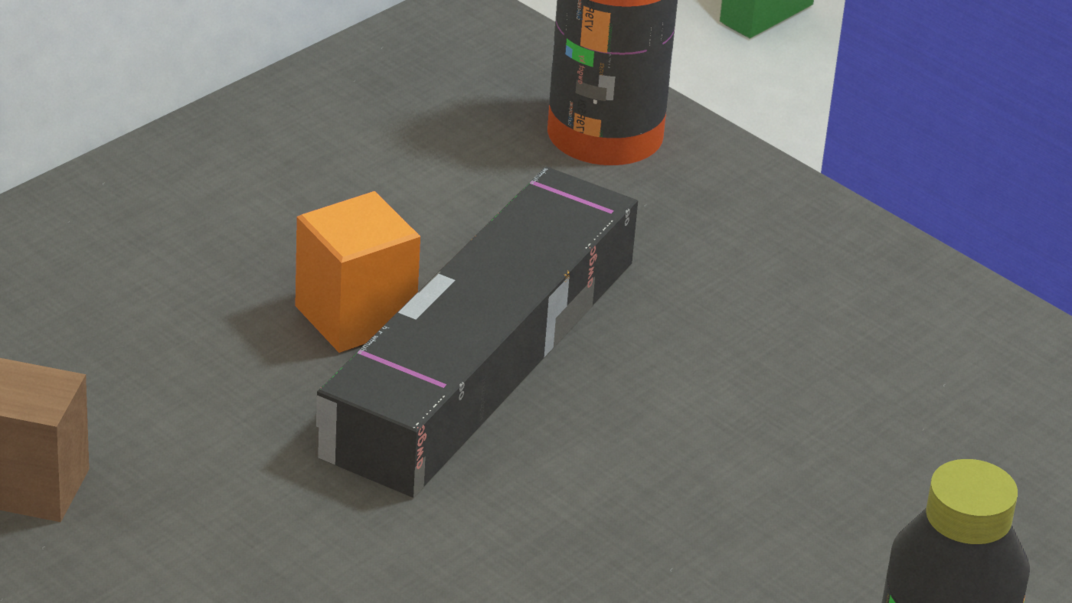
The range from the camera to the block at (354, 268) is one hundred twenty-seven centimetres.
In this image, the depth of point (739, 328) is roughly one hundred thirty-three centimetres.
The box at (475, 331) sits one hundred twenty-six centimetres from the camera.
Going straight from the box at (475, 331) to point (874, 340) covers eighteen centimetres.
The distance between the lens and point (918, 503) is one hundred twenty-four centimetres.
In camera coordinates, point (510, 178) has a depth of one hundred forty centimetres.
